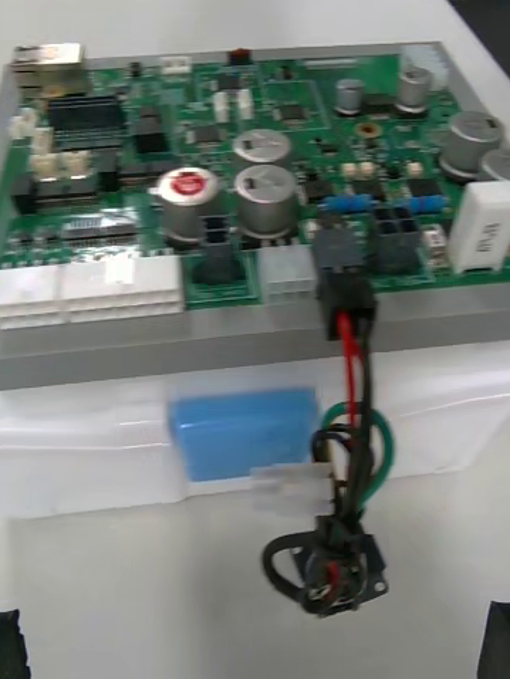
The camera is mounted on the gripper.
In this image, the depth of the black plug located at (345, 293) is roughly 142 millimeters.
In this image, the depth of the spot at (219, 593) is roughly 254 millimeters.
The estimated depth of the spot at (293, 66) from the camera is 242 millimeters.
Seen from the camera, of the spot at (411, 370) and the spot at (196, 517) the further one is the spot at (196, 517).
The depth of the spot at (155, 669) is 233 millimeters.
